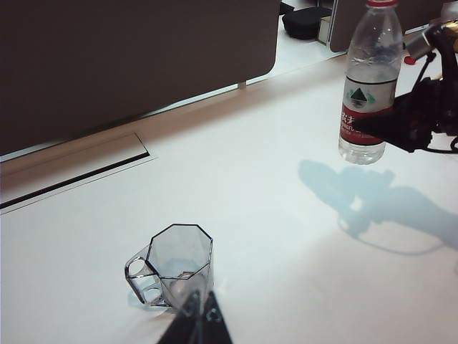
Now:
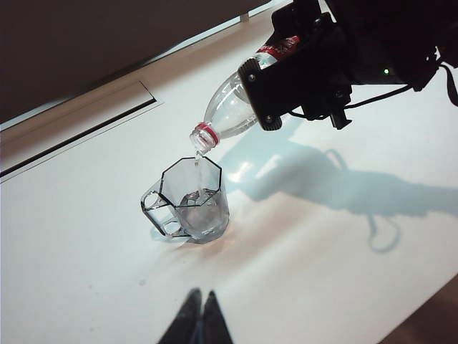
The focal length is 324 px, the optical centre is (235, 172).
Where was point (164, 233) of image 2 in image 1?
[144, 301]
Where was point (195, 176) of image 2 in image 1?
[184, 244]
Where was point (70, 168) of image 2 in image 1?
[51, 216]
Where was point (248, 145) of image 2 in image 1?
[237, 211]
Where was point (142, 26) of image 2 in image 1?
[145, 83]
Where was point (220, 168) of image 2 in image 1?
[210, 239]
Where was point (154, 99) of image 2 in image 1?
[147, 153]
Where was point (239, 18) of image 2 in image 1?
[237, 85]
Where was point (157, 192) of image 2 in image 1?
[143, 259]
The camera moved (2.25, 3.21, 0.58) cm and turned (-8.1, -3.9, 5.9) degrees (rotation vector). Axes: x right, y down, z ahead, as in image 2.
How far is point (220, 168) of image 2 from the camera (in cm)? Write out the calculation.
In image 1: (210, 239)
Lens distortion: small
Corrected for the turn = (210, 239) rotated by (8.1, 3.9, -5.9) degrees = (237, 193)
Shift in y = 193 − 168 = 25 px
Pixels from centre = 193 − 172 = 21 px
Depth = (focal length × move down − pixels from centre × move ahead) ÷ shift = (324 × 3.21 − 21 × 0.58) ÷ 25 = (1040.04 − 12.18) ÷ 25 = 1027.86 ÷ 25 = 41.1 cm
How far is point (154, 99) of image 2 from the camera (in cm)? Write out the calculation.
In image 1: (147, 153)
Lens distortion: small
Corrected for the turn = (147, 153) rotated by (8.1, 3.9, -5.9) degrees = (165, 115)
Shift in y = 115 − 99 = 16 px
Pixels from centre = 115 − 172 = -57 px
Depth = (focal length × move down − pixels from centre × move ahead) ÷ shift = (324 × 3.21 − (-57) × 0.58) ÷ 16 = (1040.04 − (-33.06)) ÷ 16 = 1073.1 ÷ 16 = 67.1 cm
